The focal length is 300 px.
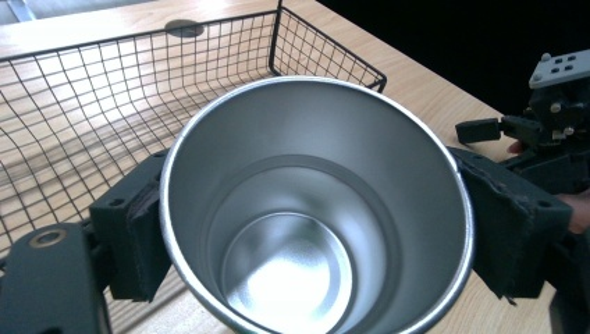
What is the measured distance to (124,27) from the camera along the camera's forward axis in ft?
1.237

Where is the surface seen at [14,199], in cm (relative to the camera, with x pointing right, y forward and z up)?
(-20.1, 21.5, -2.3)

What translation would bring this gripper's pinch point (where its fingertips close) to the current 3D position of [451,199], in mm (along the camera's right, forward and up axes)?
(32, -32, -7)

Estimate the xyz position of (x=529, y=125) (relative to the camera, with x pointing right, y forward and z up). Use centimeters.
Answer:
(21.5, 27.5, 3.8)

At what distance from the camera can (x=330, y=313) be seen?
0.101 meters

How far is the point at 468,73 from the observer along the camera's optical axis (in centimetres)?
80.0

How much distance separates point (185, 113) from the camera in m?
0.299

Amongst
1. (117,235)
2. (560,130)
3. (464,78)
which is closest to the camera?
(117,235)

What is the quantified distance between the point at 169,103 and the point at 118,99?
0.154 feet

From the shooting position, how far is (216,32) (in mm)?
407

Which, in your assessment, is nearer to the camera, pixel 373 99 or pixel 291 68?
pixel 373 99

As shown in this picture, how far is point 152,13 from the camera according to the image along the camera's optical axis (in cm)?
40.9

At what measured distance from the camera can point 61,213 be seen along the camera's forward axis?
0.215 m

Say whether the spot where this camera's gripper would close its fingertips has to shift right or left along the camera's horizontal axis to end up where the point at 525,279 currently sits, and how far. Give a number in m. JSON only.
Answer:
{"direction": "right", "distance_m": 0.044}

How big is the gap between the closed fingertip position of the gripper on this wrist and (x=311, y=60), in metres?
0.317

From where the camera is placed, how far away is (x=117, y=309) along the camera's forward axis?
18.4 cm

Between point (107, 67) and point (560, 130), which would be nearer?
point (560, 130)

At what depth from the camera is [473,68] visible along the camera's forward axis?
0.787 m

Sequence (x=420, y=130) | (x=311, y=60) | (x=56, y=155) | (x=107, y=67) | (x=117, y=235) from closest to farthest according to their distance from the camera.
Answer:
(x=117, y=235)
(x=420, y=130)
(x=56, y=155)
(x=107, y=67)
(x=311, y=60)

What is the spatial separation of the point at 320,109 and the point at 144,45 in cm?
35.1

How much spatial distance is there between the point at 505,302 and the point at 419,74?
30.7 cm

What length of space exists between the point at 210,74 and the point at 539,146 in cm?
32.0

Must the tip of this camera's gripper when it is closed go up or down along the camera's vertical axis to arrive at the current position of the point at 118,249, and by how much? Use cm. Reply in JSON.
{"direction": "down", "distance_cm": 1.7}

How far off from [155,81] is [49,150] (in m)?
0.107

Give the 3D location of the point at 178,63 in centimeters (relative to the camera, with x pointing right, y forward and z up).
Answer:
(-13.4, 34.6, 12.0)

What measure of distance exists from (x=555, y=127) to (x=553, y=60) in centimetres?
5.5
